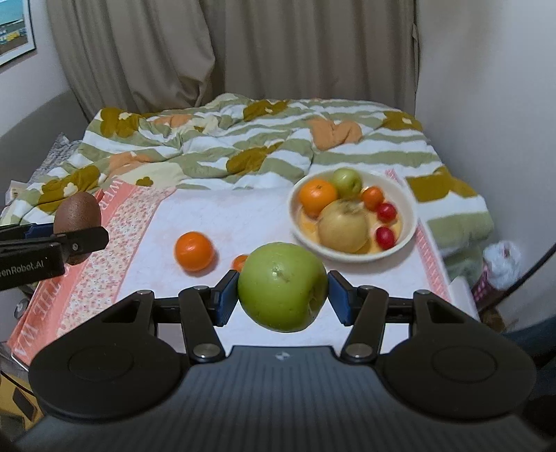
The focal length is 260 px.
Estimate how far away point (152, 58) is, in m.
1.12
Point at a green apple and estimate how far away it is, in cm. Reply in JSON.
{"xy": [282, 283], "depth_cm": 11.4}
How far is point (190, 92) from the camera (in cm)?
133.7
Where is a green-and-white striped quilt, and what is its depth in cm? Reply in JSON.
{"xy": [186, 148], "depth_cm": 100.0}
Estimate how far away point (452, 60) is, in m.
0.77
